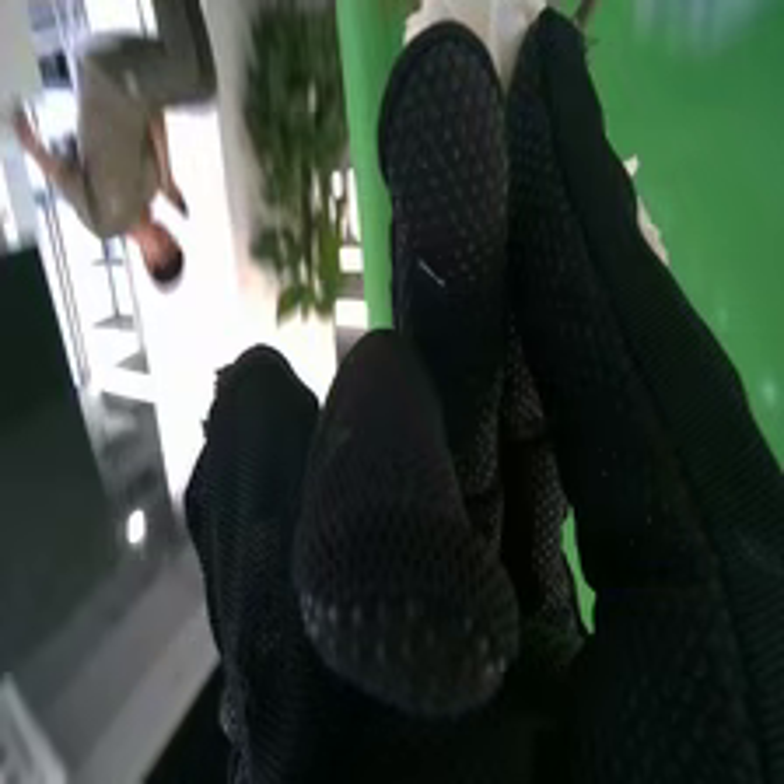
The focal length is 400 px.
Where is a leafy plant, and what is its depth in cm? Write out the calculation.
Position in the image: (295, 110)
Edges: (260, 161), (341, 161)
Size in the image = 341 − 260 = 81 px
Actual size ≈ 55.7 cm
Distance = focal length × actual size / size in the image = 400 × 55.7 / 81 = 275.1 cm
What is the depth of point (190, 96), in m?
2.09
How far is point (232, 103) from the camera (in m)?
2.56
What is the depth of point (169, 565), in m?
3.13
